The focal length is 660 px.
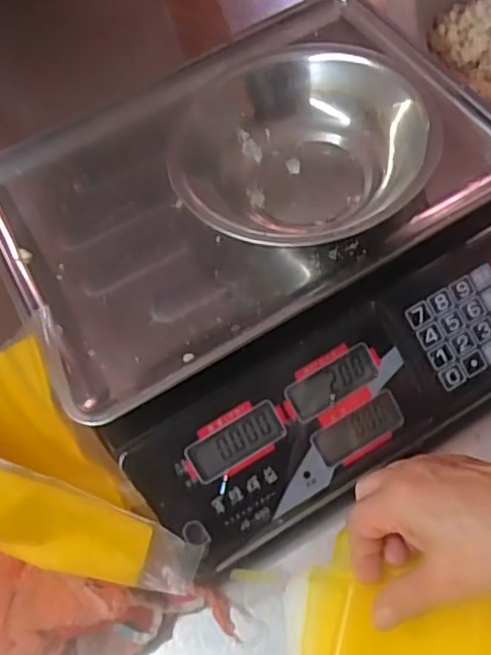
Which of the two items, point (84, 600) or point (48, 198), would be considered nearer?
point (84, 600)

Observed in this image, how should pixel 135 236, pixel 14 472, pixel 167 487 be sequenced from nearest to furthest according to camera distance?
pixel 14 472, pixel 167 487, pixel 135 236

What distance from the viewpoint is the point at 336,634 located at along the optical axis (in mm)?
365

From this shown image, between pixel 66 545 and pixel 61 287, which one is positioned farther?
pixel 61 287

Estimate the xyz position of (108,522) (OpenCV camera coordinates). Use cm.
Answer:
(-7.4, 10.6, 36.5)

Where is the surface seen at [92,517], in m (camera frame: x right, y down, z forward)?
(-0.083, 0.104, 0.366)

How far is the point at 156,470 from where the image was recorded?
39.8cm

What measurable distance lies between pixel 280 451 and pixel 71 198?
0.737 ft

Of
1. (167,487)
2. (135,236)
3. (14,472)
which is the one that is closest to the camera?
(14,472)

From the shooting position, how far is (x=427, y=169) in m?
0.419

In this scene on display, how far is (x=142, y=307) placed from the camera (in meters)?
0.418

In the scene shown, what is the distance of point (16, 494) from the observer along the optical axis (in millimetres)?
368

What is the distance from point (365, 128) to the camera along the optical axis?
448 millimetres

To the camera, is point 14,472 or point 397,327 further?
point 397,327

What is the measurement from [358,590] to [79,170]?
1.107 feet

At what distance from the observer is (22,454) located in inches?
16.90

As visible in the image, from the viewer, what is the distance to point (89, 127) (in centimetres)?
50.0

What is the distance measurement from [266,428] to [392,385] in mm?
85

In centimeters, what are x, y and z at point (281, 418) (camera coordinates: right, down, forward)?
(2.3, 5.6, 40.9)

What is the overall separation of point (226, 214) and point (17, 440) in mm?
196

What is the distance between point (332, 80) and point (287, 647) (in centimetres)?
37.2

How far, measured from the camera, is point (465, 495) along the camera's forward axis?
0.310m

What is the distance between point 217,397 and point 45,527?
0.121m
